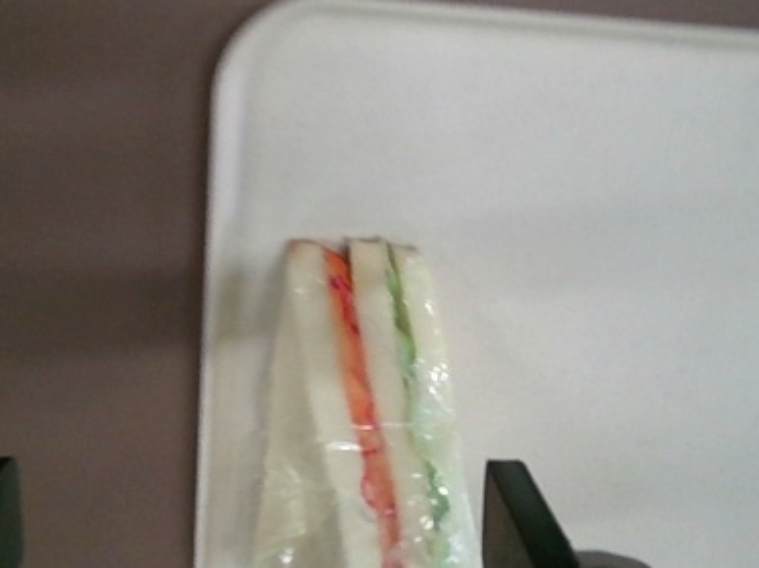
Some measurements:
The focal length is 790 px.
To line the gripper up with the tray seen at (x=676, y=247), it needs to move 14.8 centimetres to the right.
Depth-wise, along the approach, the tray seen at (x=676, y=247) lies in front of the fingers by 13.6 centimetres.
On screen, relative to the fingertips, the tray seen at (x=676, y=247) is higher.
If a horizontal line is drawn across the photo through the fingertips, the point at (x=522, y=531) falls below it.
